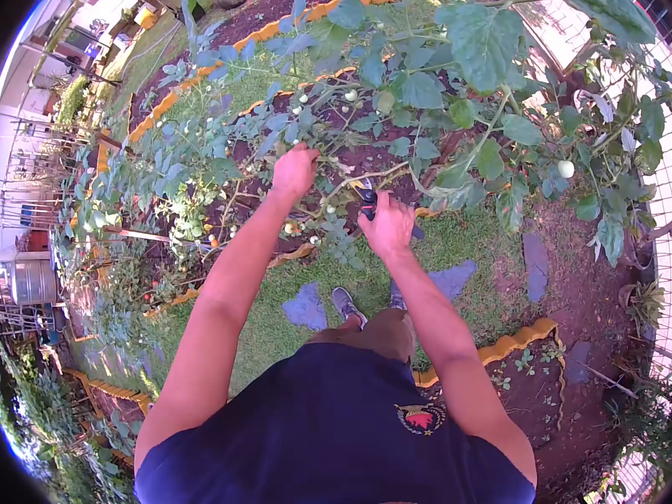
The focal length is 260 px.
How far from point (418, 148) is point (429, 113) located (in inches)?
2.41

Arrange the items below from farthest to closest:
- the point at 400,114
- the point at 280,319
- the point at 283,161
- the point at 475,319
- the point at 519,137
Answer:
the point at 280,319 → the point at 475,319 → the point at 283,161 → the point at 400,114 → the point at 519,137

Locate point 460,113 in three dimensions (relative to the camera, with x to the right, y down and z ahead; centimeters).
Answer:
(12.0, -13.6, 20.3)

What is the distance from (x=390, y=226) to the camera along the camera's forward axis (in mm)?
480

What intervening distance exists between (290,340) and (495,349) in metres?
1.224

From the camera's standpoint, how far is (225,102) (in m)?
1.587

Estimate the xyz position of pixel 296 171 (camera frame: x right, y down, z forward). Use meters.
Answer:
(-0.074, -0.147, 0.458)

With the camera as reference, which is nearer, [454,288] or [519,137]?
[519,137]

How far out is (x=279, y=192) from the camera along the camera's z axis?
45.7cm

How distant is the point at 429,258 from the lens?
4.455ft

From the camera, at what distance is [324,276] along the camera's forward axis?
149.1cm

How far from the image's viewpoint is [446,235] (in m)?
1.335

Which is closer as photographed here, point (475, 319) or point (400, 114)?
point (400, 114)

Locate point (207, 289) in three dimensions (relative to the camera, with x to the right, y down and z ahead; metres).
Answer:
(-0.181, 0.053, 0.329)

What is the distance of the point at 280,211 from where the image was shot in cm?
43.2

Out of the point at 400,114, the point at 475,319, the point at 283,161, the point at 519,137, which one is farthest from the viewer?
the point at 475,319

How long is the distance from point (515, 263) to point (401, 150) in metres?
1.325

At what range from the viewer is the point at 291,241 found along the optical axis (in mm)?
1359

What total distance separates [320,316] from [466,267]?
0.894m

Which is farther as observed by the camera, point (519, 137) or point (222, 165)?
point (222, 165)

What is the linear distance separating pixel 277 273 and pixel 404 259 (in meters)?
1.186

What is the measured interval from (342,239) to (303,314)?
0.930m

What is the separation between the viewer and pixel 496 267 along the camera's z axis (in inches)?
50.63
